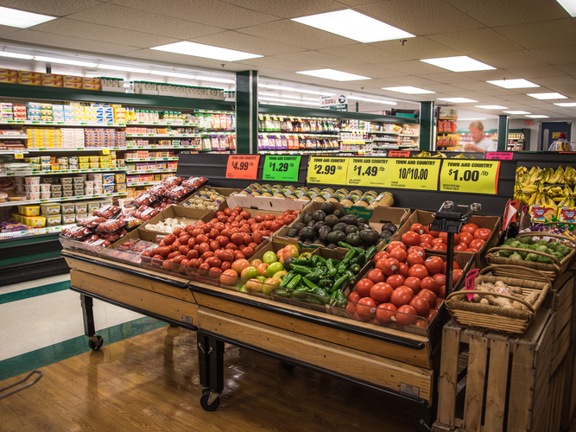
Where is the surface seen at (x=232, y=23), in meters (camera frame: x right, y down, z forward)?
(-0.60, -2.09, 4.68)

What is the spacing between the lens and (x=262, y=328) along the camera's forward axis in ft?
7.88

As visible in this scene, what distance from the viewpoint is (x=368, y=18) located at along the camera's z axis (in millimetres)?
4592

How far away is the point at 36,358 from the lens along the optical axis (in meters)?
3.39

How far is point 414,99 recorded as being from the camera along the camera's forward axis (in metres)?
13.0

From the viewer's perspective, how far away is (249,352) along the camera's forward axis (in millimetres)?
3536

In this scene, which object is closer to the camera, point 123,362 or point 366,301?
point 366,301

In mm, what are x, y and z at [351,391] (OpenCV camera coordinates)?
(437, 1201, 2933)

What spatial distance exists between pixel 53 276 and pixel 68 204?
3.80 ft

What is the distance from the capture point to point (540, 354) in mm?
1674

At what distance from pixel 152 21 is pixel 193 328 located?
344cm

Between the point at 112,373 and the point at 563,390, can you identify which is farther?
the point at 112,373

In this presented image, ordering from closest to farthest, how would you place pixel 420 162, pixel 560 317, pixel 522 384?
1. pixel 522 384
2. pixel 560 317
3. pixel 420 162

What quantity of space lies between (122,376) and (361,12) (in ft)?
13.0

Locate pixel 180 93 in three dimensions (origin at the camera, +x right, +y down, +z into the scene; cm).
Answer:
(-189, -214, 751)

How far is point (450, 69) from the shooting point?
7721 mm

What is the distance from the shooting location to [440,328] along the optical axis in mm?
2004

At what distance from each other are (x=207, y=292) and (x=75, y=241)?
1653 millimetres

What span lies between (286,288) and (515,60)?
6.55m

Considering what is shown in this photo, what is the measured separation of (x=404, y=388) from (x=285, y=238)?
1339 mm

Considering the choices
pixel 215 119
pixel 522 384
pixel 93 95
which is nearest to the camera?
pixel 522 384

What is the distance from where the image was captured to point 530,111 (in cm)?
1687

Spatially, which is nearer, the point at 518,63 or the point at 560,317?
the point at 560,317
